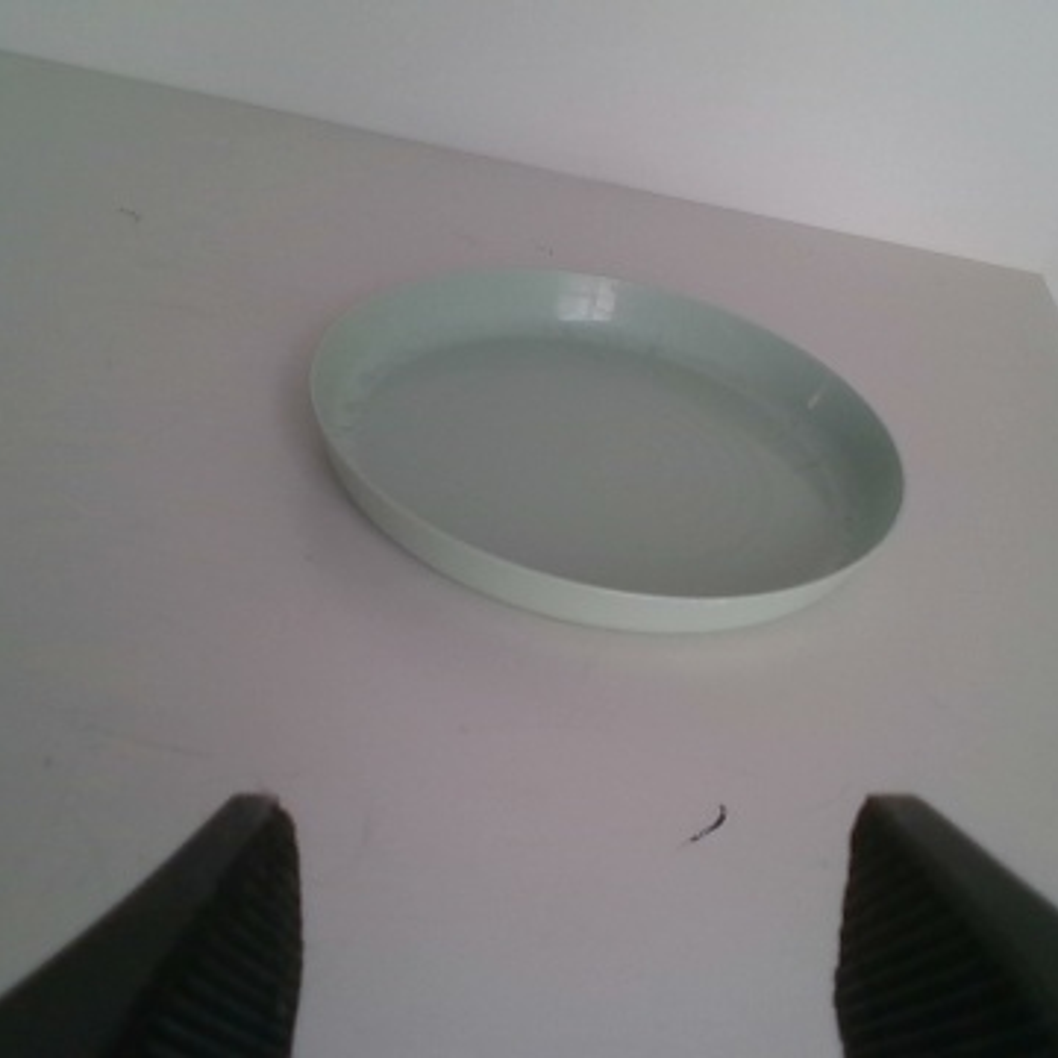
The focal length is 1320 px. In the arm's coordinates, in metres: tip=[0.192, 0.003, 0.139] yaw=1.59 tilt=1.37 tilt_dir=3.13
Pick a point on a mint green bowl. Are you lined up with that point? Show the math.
Mint green bowl: pixel (601, 442)
Spot straight below the gripper: below the picture
Error right in the picture ≈ 0.039 m
Error up in the picture ≈ 0.297 m
Picture right, in the arm's axes = (cos(yaw), sin(yaw)) = (cos(1.59), sin(1.59)) = (-0.019, 1.000)
Picture up, in the arm's axes = (-sin(yaw), cos(yaw)) = (-1.000, -0.019)
Move = error right * picture right + error up * picture up = 0.039 * (-0.019, 1.000) + 0.297 * (-1.000, -0.019) = (-0.298, 0.033) m
Target = tip + move = (0.192, 0.003) + (-0.298, 0.033) = (-0.106, 0.036) m
Length of the move = sqrt((-0.298)^2 + 0.033^2) = 0.300 m
Lined up (within 0.02 m)? 0.300 >= 0.02, so no
